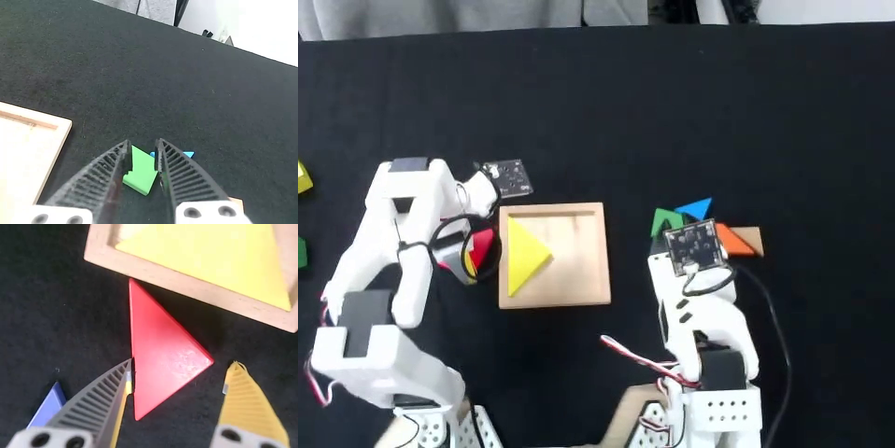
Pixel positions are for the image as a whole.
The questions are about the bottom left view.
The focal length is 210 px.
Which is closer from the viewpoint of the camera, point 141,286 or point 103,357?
point 141,286

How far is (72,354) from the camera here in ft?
0.442

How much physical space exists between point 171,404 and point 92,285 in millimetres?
94

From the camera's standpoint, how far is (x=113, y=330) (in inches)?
4.98

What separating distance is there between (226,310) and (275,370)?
2.07 inches

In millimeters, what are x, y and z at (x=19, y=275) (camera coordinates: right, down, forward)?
(-68, -31, 116)

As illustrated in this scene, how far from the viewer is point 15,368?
0.141 metres

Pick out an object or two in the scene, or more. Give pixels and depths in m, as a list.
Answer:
- red triangle (160,352): 0.122 m

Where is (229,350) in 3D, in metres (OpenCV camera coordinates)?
(0.052, 0.011, 0.129)

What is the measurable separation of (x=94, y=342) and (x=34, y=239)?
63 mm

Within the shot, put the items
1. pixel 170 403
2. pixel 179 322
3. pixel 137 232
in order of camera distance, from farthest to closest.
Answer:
1. pixel 170 403
2. pixel 179 322
3. pixel 137 232

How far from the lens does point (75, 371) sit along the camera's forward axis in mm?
139

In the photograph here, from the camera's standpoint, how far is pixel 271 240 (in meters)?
0.099

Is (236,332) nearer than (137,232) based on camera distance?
No

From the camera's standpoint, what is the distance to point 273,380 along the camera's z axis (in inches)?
5.38

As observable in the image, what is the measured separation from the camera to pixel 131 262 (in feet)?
0.337

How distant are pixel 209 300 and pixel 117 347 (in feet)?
0.199

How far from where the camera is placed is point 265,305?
0.109 metres
